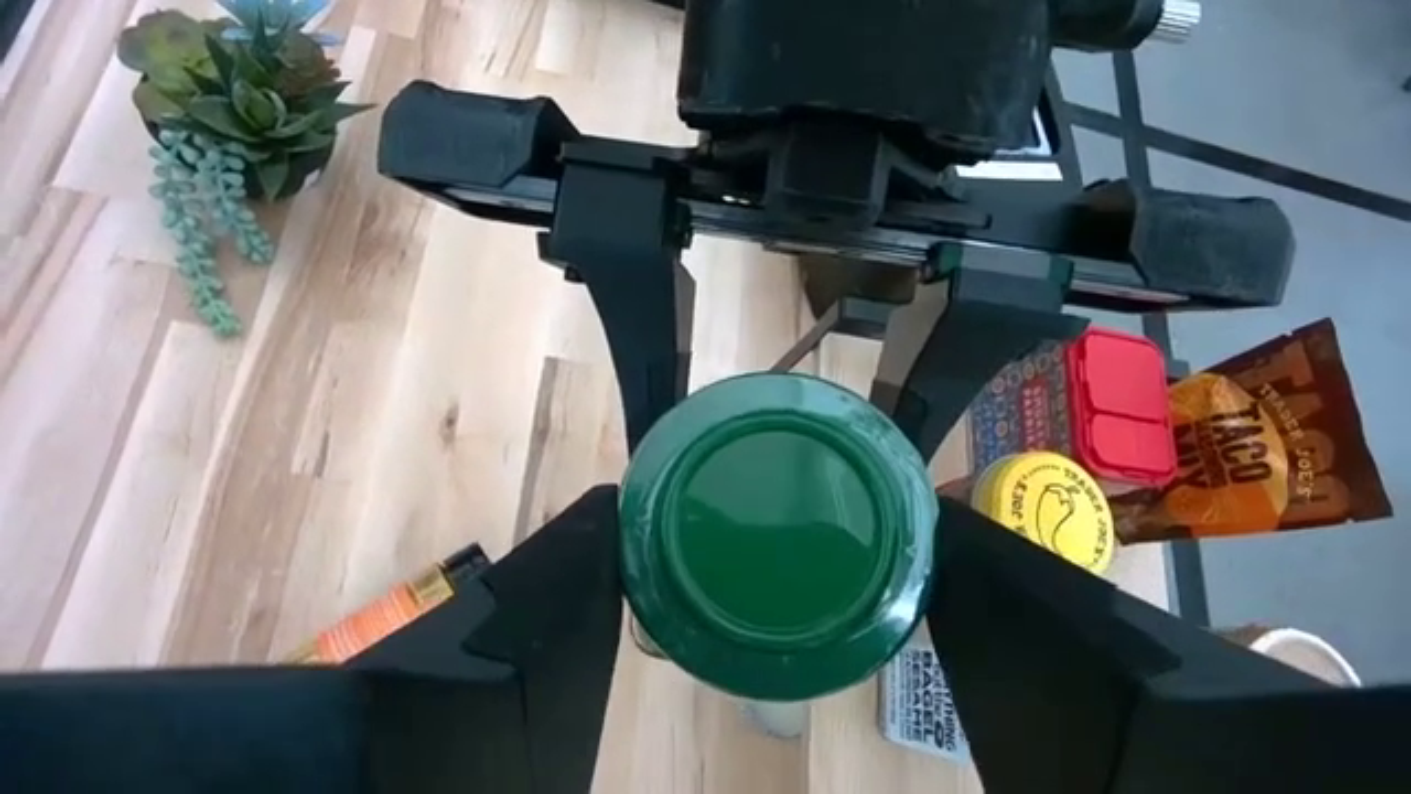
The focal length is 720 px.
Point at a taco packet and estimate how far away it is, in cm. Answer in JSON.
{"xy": [1244, 453], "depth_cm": 30.8}
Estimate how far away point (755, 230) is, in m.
0.160
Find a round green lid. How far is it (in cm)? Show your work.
Pixel: (777, 548)
Opposite edges: (779, 373), (779, 704)
Size in pixels = 704 - 373 = 331 px
Actual size: about 4.3 cm
Depth = focal length * actual size / size in pixels = 720 * 4.3 / 331 = 9.4 cm
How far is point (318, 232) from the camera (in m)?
0.466
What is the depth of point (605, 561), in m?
0.084
